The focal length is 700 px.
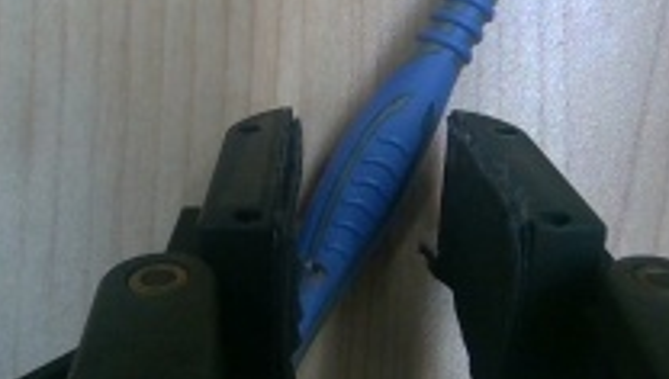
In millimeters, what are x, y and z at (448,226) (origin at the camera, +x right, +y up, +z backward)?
(15, -5, -94)

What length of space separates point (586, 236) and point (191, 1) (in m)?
0.072

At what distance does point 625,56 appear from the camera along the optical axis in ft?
0.378

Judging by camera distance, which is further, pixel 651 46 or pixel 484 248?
pixel 651 46

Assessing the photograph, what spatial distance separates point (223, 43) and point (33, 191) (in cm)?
4.0

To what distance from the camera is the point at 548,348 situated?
7.6 cm

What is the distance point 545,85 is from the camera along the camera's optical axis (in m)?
0.115

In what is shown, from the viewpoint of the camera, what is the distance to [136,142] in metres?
0.113

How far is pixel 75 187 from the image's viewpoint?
0.373ft

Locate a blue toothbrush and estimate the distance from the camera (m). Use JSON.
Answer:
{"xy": [458, 36], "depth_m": 0.110}

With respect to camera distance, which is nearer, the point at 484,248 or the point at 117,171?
the point at 484,248

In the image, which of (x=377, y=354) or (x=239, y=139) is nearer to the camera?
(x=239, y=139)

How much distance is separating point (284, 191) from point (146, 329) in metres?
0.025

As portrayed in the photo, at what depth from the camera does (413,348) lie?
0.118 m

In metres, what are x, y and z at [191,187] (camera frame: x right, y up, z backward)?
(-0.024, 0.000, -0.114)

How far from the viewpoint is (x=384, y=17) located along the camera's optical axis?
0.372ft

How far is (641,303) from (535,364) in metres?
0.014

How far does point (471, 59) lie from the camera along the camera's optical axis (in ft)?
0.367
